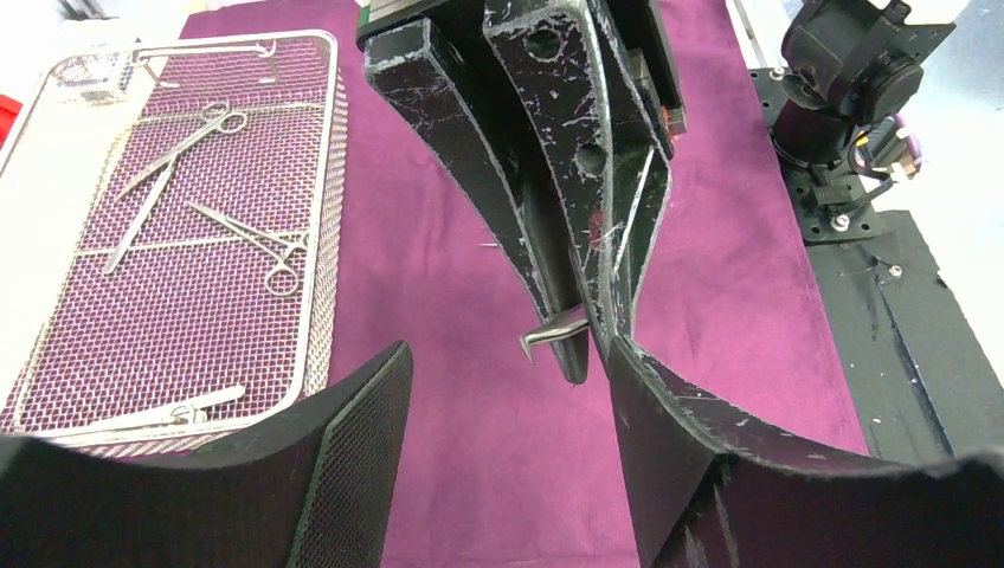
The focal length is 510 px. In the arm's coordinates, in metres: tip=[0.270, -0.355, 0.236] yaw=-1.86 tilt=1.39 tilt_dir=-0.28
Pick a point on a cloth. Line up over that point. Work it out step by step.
Cloth: pixel (510, 499)
Spot straight below the gripper: (534, 475)
Gap right in the picture ~ -0.016 m
Gap up in the picture ~ -0.015 m
Picture right, in the arm's axes = (cos(yaw), sin(yaw)) = (cos(-1.86), sin(-1.86)) = (-0.285, -0.958)
Picture up, in the arm's axes = (-sin(yaw), cos(yaw)) = (0.958, -0.285)
Move = gap right * picture right + gap up * picture up = -0.016 * (-0.285, -0.958) + (-0.015) * (0.958, -0.285) = (-0.010, 0.020) m
Target = tip + move = (0.270, -0.355) + (-0.010, 0.020) = (0.260, -0.335) m
Length of the move = sqrt((-0.010)**2 + 0.020**2) = 0.022 m
Already lined up (within 0.02 m)? 0.022 >= 0.02, so no
